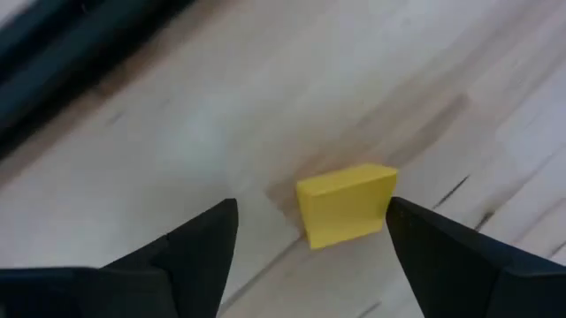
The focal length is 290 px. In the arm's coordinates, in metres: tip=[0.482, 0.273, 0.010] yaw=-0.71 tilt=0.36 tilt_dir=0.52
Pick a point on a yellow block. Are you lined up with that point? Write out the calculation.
Yellow block: at (345, 197)
Where the gripper would land: (312, 211)
Error right in the picture ≈ 0.007 m
Error up in the picture ≈ 0.007 m
Picture right, in the arm's axes = (cos(yaw), sin(yaw)) = (cos(-0.71), sin(-0.71)) = (0.758, -0.652)
Picture up, in the arm's axes = (-sin(yaw), cos(yaw)) = (0.652, 0.758)
Move = error right × picture right + error up × picture up = 0.007 × (0.758, -0.652) + 0.007 × (0.652, 0.758) = (0.010, 0.001) m
New position = tip + move = (0.482, 0.273) + (0.010, 0.001) = (0.492, 0.274) m
Length of the move = √(0.010² + 0.001²) = 0.010 m
Lined up (within 0.02 m)? 0.010 < 0.02, so yes
